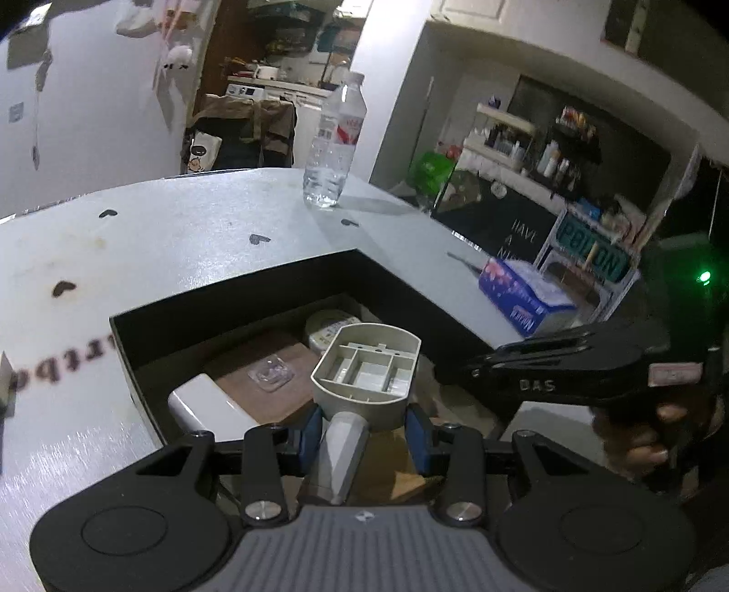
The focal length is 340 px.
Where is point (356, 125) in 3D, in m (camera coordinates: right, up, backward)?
(-0.010, 0.308, -0.445)

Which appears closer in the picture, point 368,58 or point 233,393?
point 233,393

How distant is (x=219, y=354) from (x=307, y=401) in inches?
2.76

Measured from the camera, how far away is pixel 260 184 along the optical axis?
52.1 cm

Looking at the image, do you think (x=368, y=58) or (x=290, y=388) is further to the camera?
(x=368, y=58)

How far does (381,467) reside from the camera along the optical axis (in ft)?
0.57

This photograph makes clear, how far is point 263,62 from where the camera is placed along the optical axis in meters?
2.42

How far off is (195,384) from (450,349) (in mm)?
169

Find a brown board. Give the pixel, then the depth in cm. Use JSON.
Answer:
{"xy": [269, 364], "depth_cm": 21.9}

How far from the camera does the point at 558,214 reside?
1255 mm

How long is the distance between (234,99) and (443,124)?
4.641 ft

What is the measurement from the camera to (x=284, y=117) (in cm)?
111.1

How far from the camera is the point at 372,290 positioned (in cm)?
27.1

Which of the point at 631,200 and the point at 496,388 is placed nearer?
the point at 496,388

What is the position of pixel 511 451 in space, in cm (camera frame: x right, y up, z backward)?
(4.3, -3.5, -8.8)

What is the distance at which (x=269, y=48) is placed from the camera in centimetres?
238.8

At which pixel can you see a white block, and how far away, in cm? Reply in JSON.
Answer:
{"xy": [205, 405], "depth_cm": 14.8}

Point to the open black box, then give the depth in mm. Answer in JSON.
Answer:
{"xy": [282, 277], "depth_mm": 227}

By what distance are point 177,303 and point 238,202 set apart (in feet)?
1.07

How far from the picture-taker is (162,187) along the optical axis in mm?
426
